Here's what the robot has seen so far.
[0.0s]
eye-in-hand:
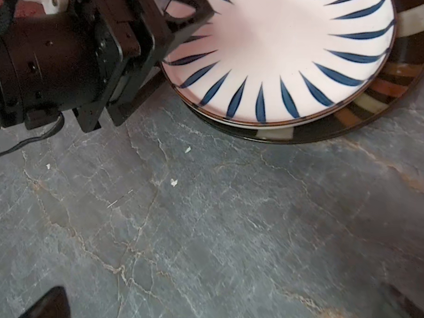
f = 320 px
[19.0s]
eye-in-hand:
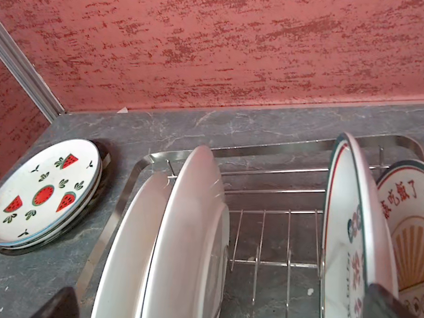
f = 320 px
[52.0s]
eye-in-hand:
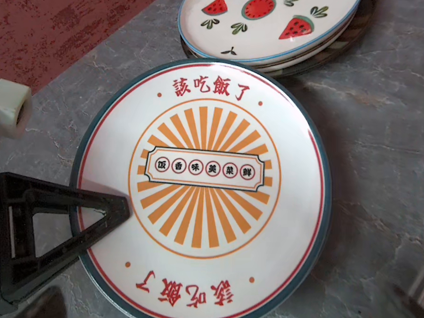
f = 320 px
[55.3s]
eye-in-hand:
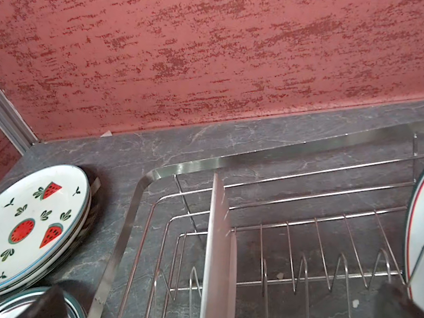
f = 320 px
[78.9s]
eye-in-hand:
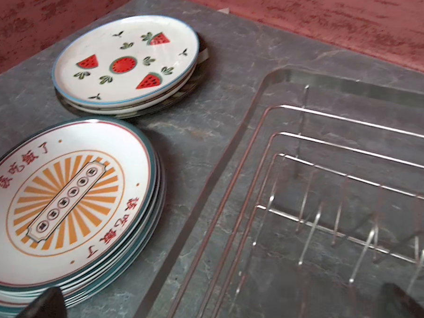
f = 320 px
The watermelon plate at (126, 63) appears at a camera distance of forty-five centimetres.
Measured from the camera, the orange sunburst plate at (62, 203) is thirty-three centimetres away.
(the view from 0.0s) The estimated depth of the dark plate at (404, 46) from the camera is twenty-four centimetres.
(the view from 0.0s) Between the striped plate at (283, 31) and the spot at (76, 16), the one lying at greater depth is the striped plate at (283, 31).
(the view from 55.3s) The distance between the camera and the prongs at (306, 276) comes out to thirty-three centimetres.
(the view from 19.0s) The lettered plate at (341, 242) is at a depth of twenty-five centimetres.
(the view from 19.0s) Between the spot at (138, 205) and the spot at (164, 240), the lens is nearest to the spot at (164, 240).
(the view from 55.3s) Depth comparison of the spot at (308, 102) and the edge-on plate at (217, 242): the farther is the spot at (308, 102).
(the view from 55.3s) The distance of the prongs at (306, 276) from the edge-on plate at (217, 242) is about eighteen centimetres.
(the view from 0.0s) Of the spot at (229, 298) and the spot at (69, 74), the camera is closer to the spot at (69, 74).
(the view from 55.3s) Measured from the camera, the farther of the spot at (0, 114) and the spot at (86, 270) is the spot at (0, 114).
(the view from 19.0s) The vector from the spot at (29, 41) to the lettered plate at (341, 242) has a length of seventy-four centimetres.
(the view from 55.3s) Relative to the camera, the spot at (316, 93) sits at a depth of fifty-two centimetres.
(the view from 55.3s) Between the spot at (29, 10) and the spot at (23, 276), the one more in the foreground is the spot at (23, 276).
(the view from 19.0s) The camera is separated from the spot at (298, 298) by thirty-four centimetres.
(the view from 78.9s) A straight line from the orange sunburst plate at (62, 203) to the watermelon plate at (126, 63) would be twenty-one centimetres long.
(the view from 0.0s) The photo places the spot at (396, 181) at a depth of twenty-two centimetres.
